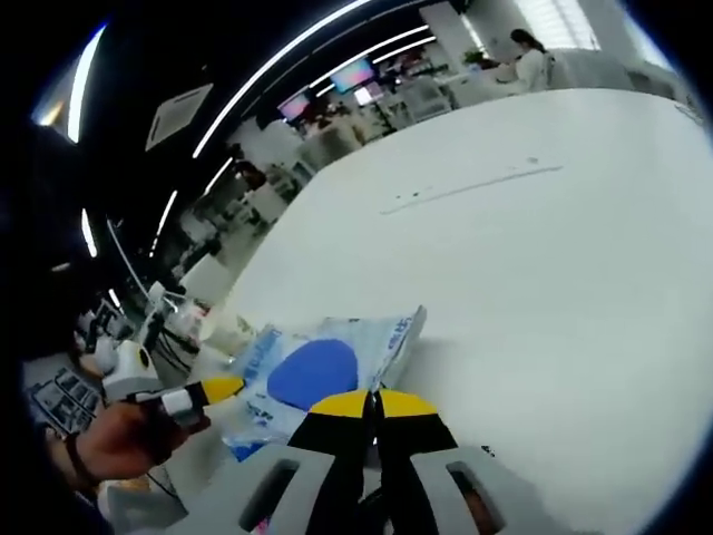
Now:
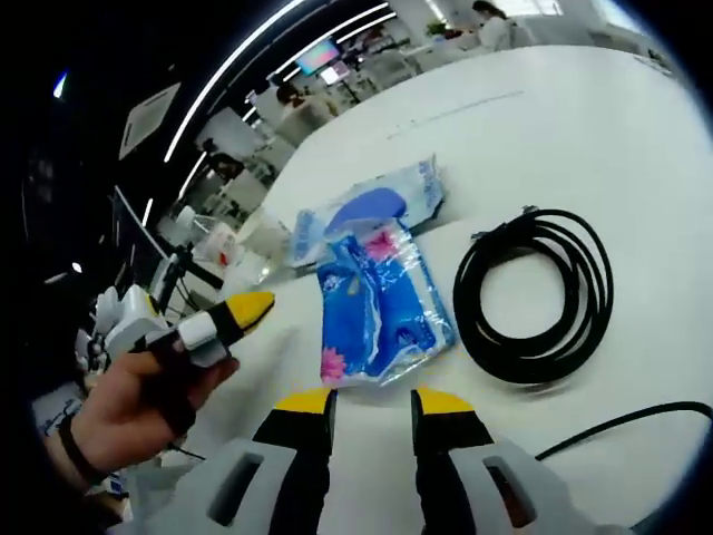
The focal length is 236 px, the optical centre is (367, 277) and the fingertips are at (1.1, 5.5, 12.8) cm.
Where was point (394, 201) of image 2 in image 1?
[348, 370]
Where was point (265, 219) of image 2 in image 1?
[224, 319]
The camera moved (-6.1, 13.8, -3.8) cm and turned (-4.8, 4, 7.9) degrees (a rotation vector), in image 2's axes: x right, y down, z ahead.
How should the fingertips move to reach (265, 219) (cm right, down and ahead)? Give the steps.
In image 1: (224, 319)
Lens distortion: too large to triangulate
Depth ≈ 28.2 cm
Right of the camera ≈ -13.4 cm
Down from the camera ≈ -7.7 cm
Offset = (right, down, depth) - fingertips = (-13.4, -7.7, 28.2) - (1.1, 5.5, 12.8) = (-14.5, -13.2, 15.4) cm
Would the fingertips close on that exact spot? no
